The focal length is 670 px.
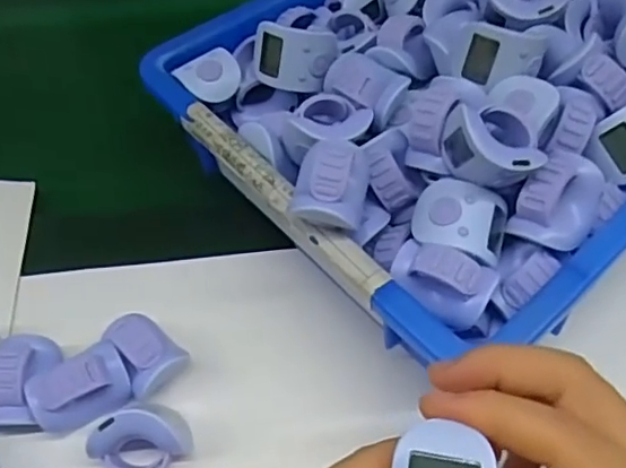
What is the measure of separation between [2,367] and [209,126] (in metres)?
0.143

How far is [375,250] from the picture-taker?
0.999 feet

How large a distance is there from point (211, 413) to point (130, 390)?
3.8cm

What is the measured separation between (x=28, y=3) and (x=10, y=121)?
24.8cm

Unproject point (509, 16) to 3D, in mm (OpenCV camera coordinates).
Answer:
(94, -104, 319)

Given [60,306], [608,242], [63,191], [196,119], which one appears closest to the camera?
[608,242]

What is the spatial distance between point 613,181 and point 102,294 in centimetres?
32.5

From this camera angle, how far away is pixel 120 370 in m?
0.295

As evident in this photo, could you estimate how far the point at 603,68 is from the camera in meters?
0.293

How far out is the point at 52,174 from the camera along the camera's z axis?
1.471 metres

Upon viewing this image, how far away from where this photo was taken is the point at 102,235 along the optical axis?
151.9 cm

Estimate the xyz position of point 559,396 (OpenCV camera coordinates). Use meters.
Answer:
(0.079, 0.052, 0.212)

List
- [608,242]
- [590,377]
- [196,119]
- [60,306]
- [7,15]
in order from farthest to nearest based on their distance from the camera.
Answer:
1. [7,15]
2. [60,306]
3. [196,119]
4. [608,242]
5. [590,377]

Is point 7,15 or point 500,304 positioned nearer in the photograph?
point 500,304

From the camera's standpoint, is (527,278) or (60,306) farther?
(60,306)

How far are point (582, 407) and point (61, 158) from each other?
4.706 feet

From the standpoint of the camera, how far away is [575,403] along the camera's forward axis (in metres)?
0.209

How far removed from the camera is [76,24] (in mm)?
1408

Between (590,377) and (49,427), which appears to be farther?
(49,427)

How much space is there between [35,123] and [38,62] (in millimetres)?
130

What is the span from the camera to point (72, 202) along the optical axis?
1491 mm

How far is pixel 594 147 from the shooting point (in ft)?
0.974

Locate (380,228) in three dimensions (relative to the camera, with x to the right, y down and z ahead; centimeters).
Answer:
(3.1, -0.2, 30.3)
